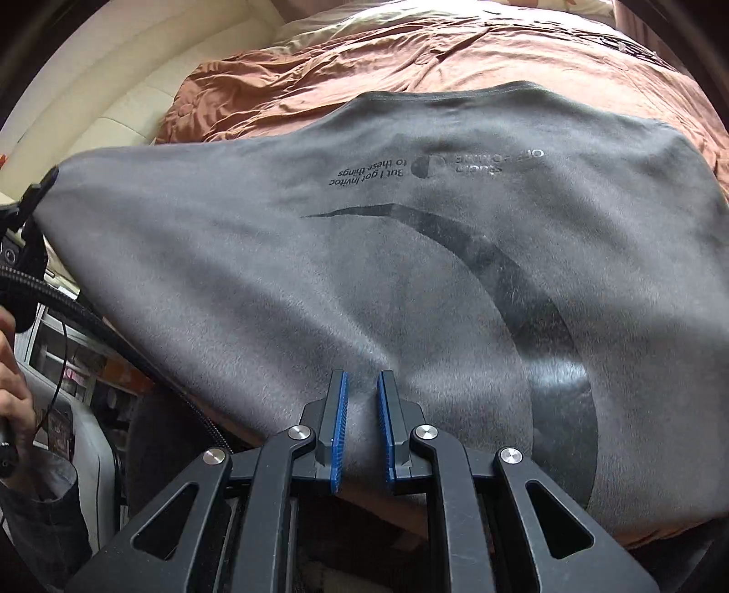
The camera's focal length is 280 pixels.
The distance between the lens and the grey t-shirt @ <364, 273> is 0.146 m.
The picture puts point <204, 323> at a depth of 0.120 m.
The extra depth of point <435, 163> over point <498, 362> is 0.067 m.
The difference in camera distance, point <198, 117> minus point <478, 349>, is 0.442 m.
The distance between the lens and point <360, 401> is 0.109 m.
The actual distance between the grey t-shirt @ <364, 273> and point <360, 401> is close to 0.066 m.
